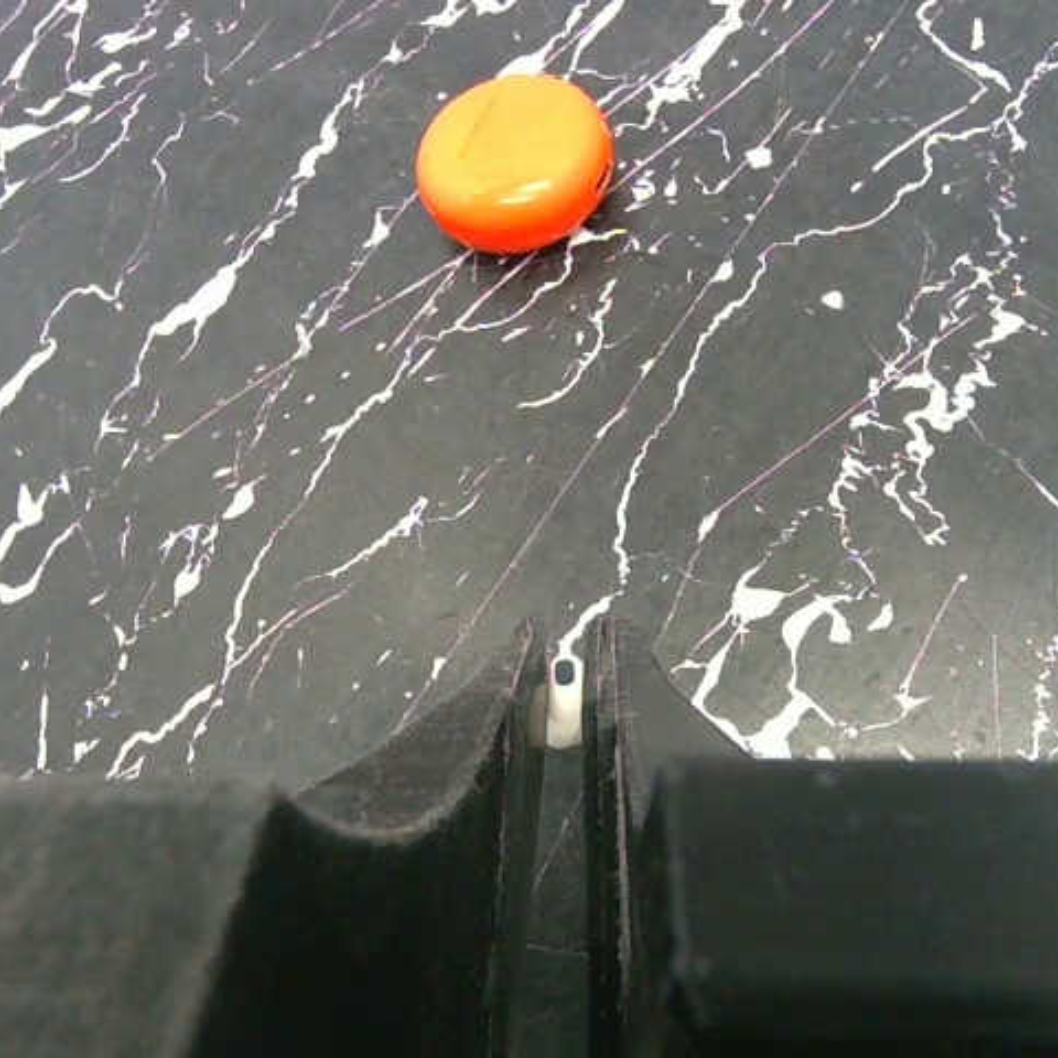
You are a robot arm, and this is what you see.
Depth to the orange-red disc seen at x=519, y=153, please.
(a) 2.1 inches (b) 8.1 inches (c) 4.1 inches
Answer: b
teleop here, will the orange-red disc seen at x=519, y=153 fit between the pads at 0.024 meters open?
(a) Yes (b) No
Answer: b
